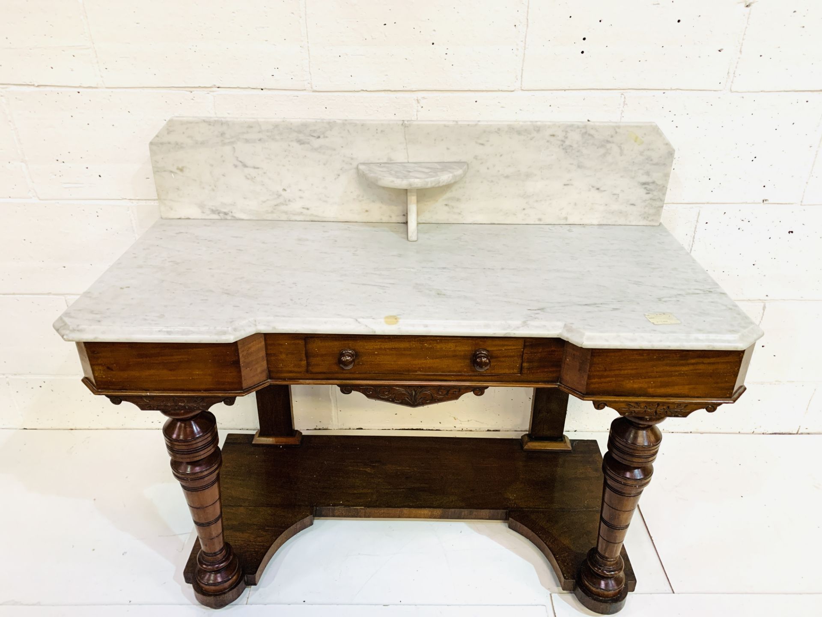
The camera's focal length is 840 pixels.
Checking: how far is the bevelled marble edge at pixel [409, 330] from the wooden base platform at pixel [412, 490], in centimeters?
Roughly 69.4 centimeters in a straight line.
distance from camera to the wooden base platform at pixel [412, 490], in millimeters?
Estimated at 2026 millimeters.
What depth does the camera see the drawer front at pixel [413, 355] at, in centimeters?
Somewhere near 152.5 centimeters.
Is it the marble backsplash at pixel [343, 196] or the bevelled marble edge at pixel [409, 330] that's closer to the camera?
The bevelled marble edge is closest.
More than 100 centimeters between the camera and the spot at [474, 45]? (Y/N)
Y
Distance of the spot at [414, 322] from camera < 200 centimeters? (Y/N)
Y
